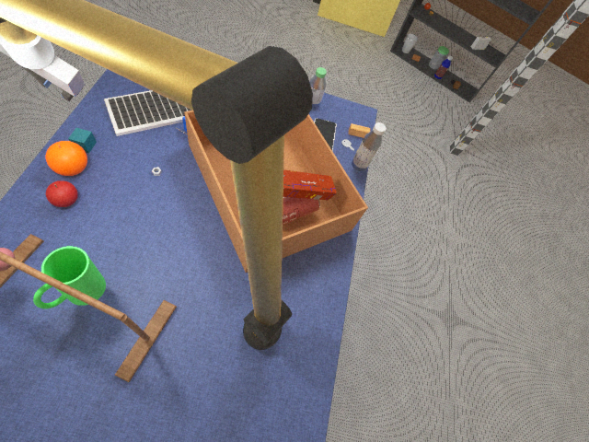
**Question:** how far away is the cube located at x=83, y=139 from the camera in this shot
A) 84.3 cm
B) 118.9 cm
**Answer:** A)

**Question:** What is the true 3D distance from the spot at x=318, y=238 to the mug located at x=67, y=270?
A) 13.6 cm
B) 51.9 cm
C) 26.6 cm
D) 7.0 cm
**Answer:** B)

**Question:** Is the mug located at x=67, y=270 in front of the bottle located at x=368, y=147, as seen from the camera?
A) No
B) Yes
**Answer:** B)

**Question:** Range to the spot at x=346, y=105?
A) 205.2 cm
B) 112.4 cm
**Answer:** B)

